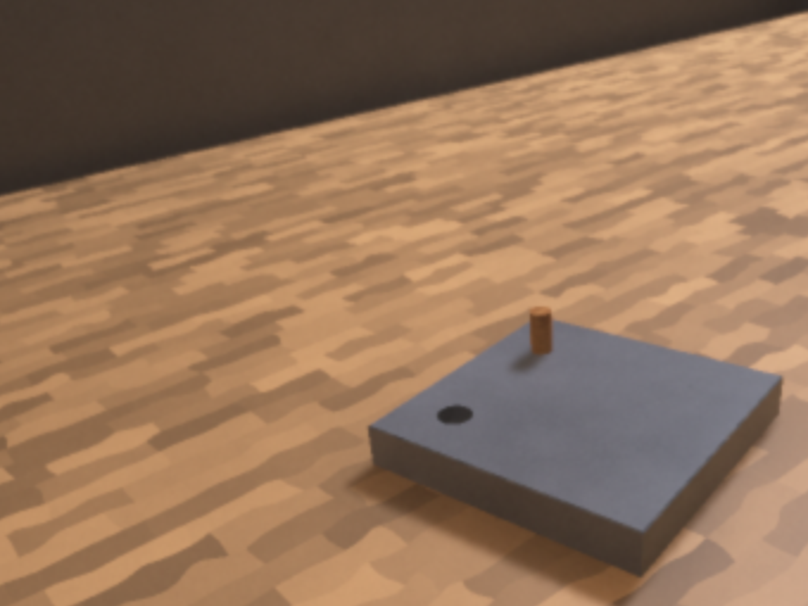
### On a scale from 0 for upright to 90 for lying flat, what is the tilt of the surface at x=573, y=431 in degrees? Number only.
90

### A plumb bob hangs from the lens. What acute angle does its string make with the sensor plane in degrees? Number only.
23

